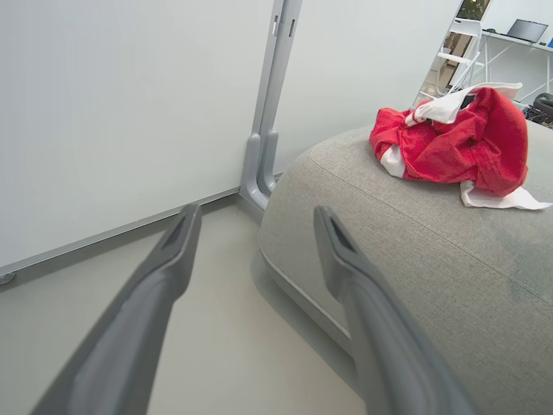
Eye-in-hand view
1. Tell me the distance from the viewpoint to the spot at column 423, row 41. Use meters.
Approx. 1.094 m
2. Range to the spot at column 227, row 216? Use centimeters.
Approx. 78.5 cm
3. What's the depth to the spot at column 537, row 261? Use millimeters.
Approx. 330 mm
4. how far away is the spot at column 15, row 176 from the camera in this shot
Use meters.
Approx. 0.373 m
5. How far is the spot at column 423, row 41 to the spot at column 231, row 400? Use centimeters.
Approx. 131.5 cm
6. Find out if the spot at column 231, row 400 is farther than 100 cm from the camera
No
